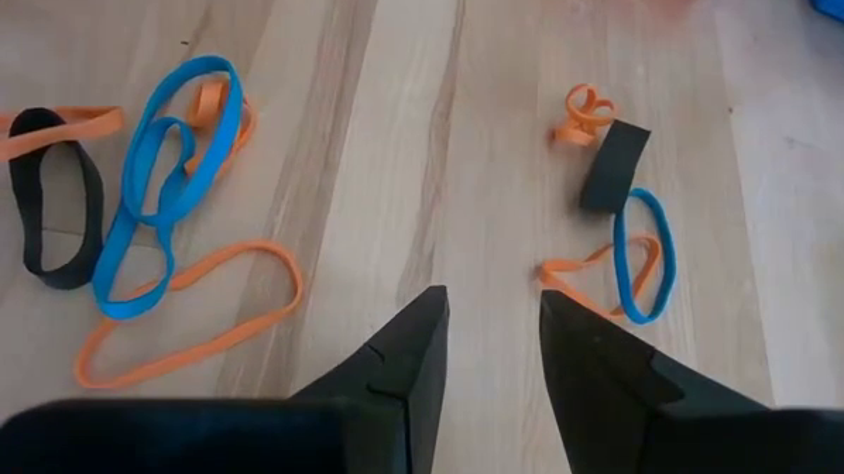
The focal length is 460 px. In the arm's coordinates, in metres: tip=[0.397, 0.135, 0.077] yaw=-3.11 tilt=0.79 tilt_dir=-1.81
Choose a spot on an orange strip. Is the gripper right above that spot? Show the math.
Orange strip: at (92, 120)
Going straight down, the gripper lands at: (426, 351)
Offset right in the picture ≈ -0.124 m
Offset up in the picture ≈ 0.066 m
Picture right, in the arm's axes = (cos(yaw), sin(yaw)) = (cos(-3.11), sin(-3.11)) = (-1.000, -0.032)
Picture up, in the arm's axes = (-sin(yaw), cos(yaw)) = (0.032, -1.000)
Move = offset right · picture right + offset up · picture up = -0.124 · (-1.000, -0.032) + 0.066 · (0.032, -1.000) = (0.126, -0.062) m
New position = tip + move = (0.397, 0.135) + (0.126, -0.062) = (0.523, 0.073) m
Distance to move = √(0.126² + (-0.062)²) = 0.140 m
Lined up (within 0.02 m)? 0.140 ≥ 0.02, so no
